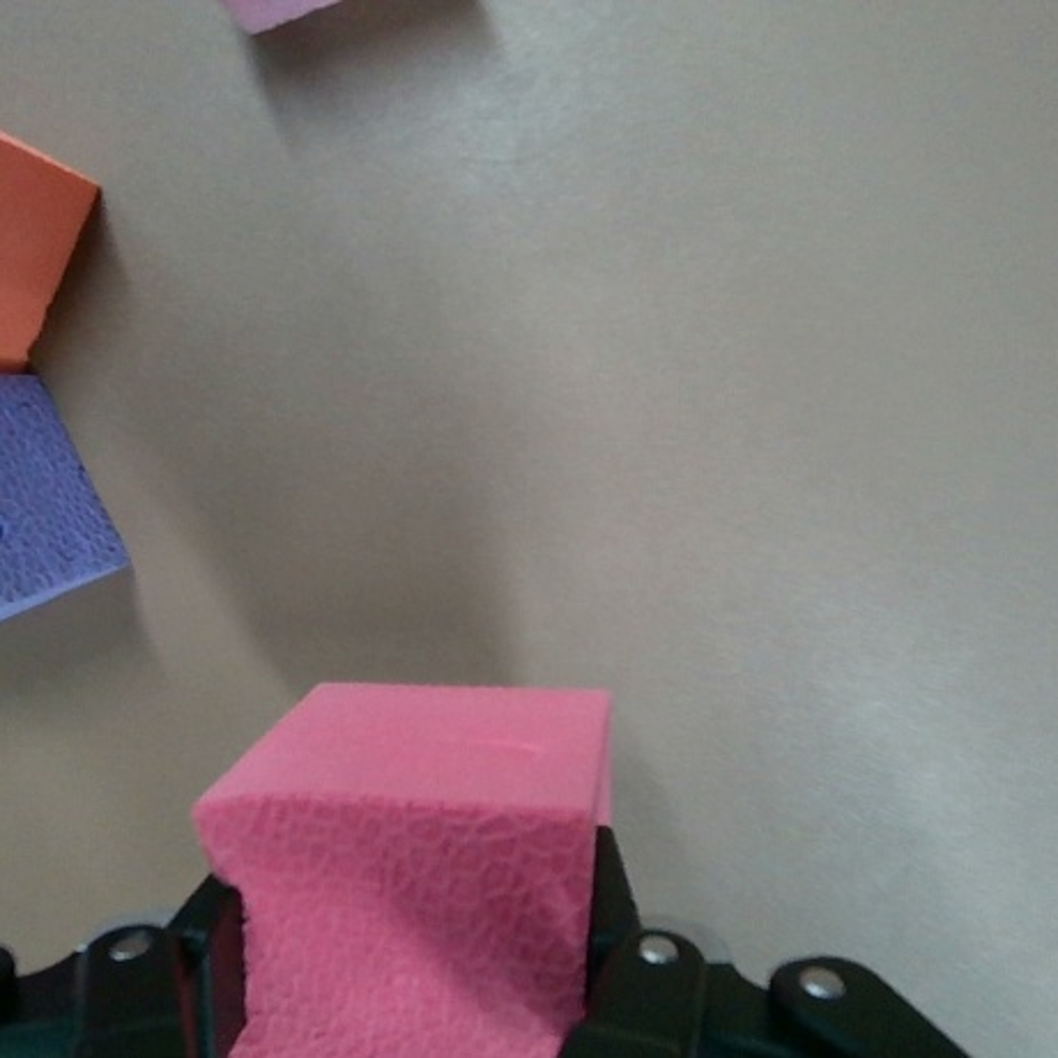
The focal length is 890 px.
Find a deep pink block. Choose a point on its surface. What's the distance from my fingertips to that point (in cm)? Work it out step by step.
Where the fingertips would meet: at (427, 898), depth ≈ 16.4 cm
Deep pink block: at (401, 833), depth ≈ 12.4 cm
Ahead = object depth − fingertip depth = 12.4 − 16.4 = -4.0 cm
Right of the fingertips ≈ -0.1 cm
Down from the fingertips ≈ -2.4 cm
Total distance = √(ahead² + right² + down²) = √((-4.0)² + (-0.1)² + (-2.4)²) = 4.7 cm
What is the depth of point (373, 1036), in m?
0.133
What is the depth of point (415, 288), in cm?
23.4
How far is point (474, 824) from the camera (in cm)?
12.2
